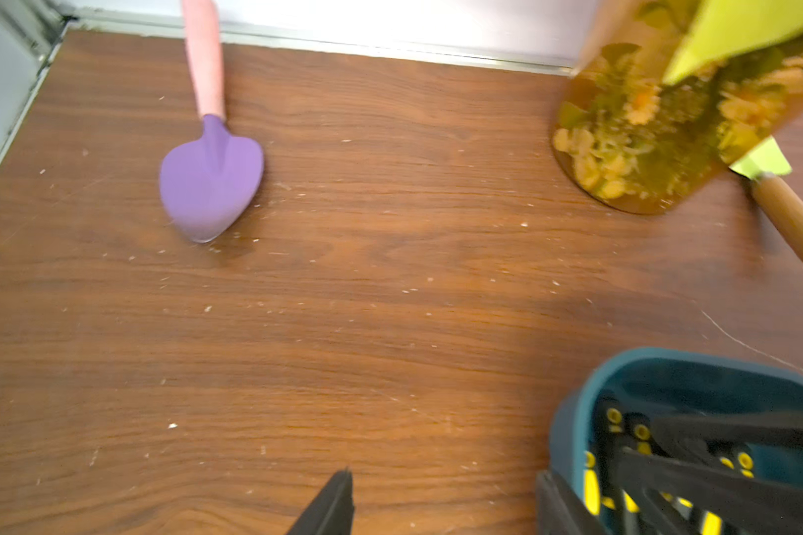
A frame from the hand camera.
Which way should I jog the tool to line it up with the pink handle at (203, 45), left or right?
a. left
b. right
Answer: a.
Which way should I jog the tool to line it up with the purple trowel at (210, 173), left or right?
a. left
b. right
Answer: a.
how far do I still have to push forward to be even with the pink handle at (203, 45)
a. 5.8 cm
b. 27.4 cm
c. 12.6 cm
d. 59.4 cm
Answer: b.
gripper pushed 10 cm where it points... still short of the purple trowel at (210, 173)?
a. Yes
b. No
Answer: a.
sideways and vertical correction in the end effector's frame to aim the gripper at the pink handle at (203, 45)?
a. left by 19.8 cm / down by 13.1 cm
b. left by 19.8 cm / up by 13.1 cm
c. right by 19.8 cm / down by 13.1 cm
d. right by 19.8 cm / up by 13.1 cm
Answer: b.
